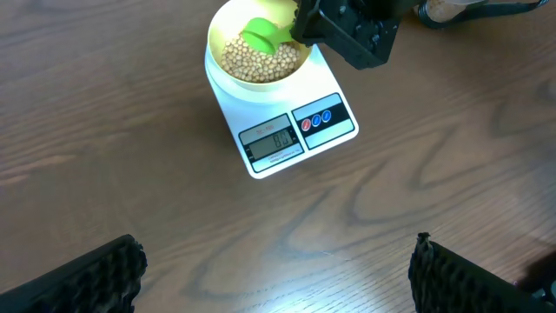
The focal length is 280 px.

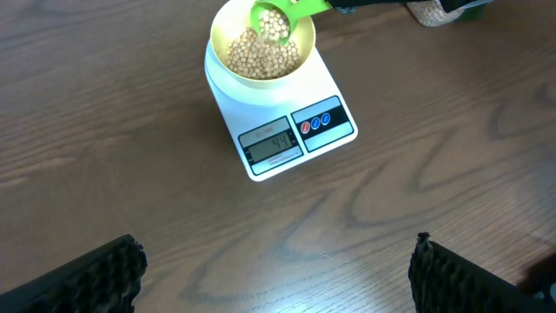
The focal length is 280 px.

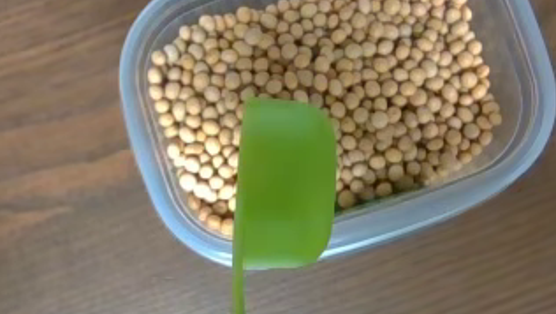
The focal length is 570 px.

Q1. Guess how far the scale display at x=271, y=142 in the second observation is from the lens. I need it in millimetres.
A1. 354 mm

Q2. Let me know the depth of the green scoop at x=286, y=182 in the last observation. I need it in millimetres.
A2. 130 mm

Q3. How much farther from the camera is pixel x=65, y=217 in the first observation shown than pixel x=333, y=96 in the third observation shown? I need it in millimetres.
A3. 102 mm

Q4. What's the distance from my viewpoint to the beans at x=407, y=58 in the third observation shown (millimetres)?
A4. 248 mm

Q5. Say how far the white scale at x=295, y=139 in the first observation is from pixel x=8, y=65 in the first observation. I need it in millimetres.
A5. 414 mm

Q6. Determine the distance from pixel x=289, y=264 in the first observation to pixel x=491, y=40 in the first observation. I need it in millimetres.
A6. 434 mm

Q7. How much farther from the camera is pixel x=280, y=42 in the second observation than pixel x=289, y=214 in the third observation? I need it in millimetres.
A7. 152 mm

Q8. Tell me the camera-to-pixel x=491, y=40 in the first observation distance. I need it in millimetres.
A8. 414 mm

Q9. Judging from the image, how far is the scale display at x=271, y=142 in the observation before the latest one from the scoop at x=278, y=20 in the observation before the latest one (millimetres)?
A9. 142 mm

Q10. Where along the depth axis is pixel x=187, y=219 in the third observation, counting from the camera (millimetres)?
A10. 214 mm

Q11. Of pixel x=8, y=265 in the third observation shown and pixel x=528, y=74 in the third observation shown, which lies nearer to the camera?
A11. pixel x=528, y=74 in the third observation shown

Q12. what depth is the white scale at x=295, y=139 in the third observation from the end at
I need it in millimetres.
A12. 354 mm

